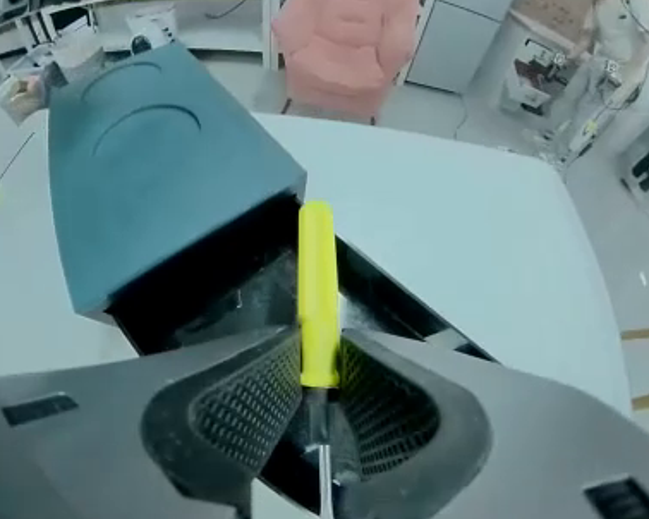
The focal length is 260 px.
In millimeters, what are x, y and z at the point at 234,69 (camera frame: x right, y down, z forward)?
(-671, -1360, 1519)

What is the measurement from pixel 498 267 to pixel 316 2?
1.498m

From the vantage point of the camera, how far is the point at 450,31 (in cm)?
123.3

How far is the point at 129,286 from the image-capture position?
0.126 metres

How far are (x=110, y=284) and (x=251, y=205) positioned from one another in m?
0.091

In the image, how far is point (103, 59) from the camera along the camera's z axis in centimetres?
127.9

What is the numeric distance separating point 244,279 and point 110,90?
0.216m

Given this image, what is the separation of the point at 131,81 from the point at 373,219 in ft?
0.876

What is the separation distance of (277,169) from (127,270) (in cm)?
10.7

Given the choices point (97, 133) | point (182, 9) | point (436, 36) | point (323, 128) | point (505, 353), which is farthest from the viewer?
point (182, 9)

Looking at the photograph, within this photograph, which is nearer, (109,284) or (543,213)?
(109,284)

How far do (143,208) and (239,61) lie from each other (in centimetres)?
210.4

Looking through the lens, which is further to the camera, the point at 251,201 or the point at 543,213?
the point at 543,213

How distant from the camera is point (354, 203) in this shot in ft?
0.801

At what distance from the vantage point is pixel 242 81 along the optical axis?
58.58 inches

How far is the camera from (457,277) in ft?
0.761

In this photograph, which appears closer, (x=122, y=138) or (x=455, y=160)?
(x=122, y=138)

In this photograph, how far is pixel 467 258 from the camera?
241mm

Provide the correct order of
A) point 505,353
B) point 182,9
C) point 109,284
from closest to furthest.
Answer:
point 109,284
point 505,353
point 182,9

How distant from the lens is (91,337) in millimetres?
185

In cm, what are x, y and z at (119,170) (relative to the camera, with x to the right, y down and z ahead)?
(-14.0, -5.4, 14.2)

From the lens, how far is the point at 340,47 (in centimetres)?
108.3

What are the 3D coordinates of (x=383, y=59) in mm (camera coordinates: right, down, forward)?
(271, -866, 918)
